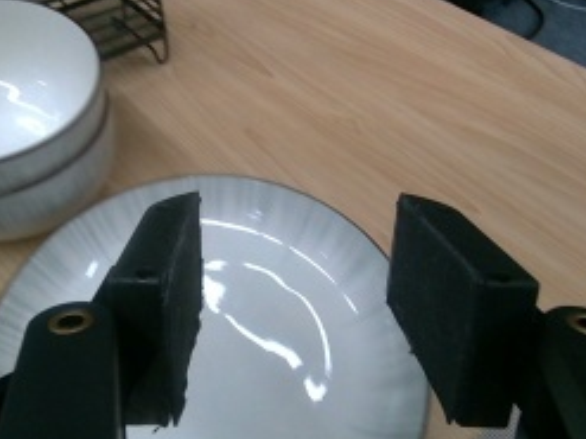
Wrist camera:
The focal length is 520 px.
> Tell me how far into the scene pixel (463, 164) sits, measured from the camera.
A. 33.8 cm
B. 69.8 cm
A
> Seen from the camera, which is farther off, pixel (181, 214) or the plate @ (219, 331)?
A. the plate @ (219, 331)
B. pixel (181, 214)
A
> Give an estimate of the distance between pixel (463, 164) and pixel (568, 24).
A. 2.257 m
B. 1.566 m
B
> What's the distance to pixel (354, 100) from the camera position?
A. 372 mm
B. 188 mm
A
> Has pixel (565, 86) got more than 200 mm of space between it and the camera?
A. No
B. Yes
B
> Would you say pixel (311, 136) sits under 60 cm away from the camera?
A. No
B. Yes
B
